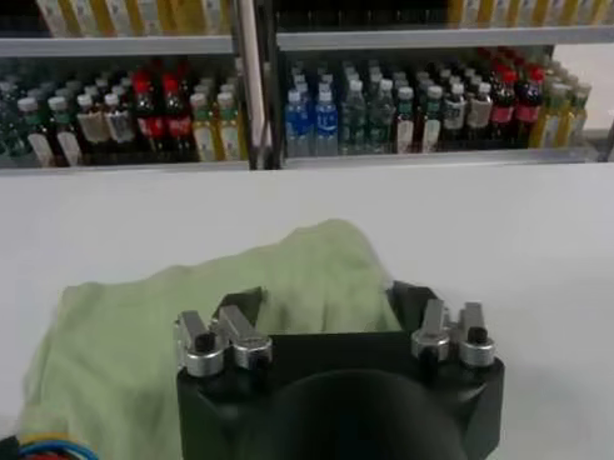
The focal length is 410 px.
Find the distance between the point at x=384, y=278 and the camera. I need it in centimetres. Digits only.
32.0
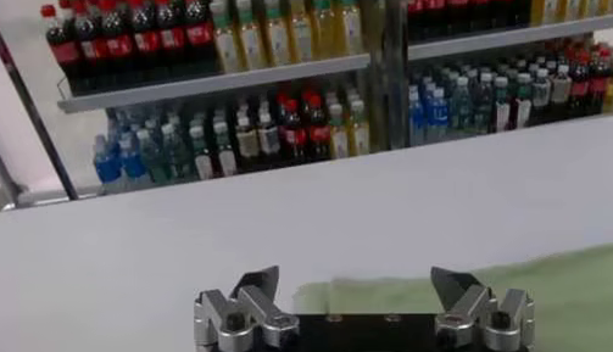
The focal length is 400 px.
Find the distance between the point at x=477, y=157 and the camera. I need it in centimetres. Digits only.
41.4
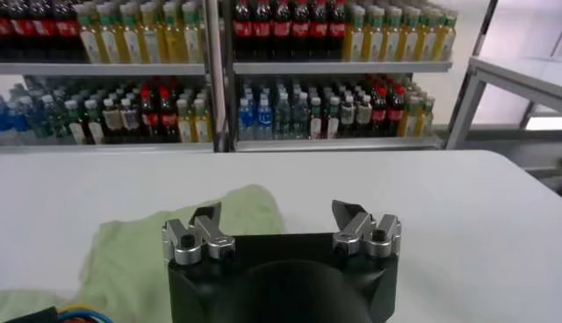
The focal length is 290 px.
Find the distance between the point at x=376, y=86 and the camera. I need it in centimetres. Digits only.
125.0
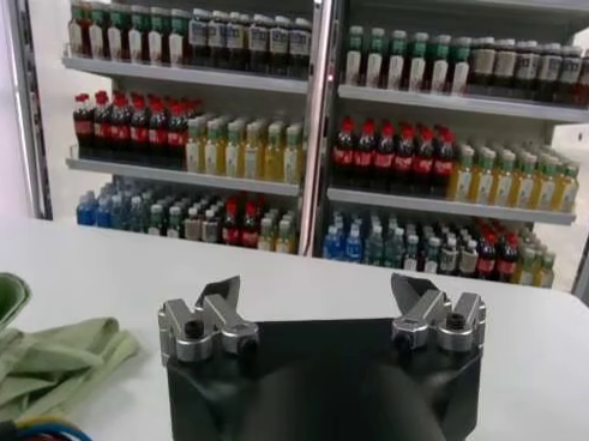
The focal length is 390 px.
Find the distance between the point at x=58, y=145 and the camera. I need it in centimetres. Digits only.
221.2
